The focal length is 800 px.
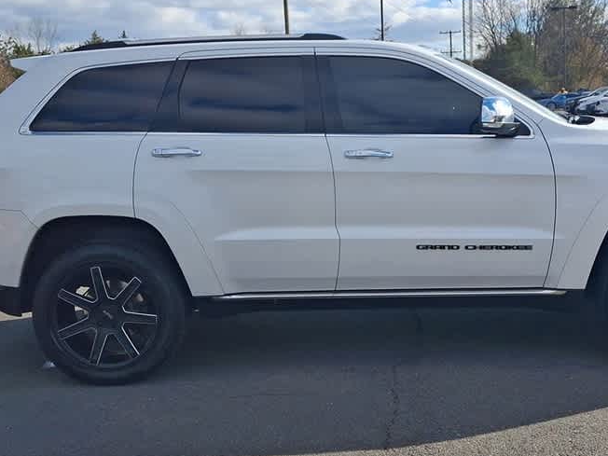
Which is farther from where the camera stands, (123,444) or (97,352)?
(97,352)

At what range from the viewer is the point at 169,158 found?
4.74 meters

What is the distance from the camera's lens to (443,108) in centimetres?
471

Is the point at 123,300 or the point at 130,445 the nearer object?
the point at 130,445

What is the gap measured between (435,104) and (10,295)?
110 inches

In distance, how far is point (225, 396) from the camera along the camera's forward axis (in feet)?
15.5

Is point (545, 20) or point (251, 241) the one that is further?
point (545, 20)

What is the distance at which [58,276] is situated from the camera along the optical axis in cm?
485

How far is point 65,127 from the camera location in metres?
4.91

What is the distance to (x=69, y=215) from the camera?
4817 millimetres

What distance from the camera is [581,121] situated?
16.9 feet

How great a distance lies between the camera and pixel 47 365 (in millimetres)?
5469

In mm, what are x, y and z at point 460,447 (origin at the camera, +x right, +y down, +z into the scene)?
(760, 1065, 3860)

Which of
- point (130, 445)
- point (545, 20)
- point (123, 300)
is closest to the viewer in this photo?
point (130, 445)

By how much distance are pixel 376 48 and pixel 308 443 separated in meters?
2.36

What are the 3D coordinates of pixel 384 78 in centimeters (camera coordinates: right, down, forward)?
(49, -91, 479)

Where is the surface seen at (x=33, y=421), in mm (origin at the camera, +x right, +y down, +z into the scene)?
(-1472, 1057, 4534)

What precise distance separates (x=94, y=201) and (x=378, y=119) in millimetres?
1729

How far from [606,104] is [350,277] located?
35.7 m

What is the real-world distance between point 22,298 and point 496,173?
294 cm

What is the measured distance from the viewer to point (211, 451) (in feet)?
13.2

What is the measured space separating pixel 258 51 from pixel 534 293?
2235 millimetres

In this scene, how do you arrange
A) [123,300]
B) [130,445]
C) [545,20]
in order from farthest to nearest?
[545,20], [123,300], [130,445]
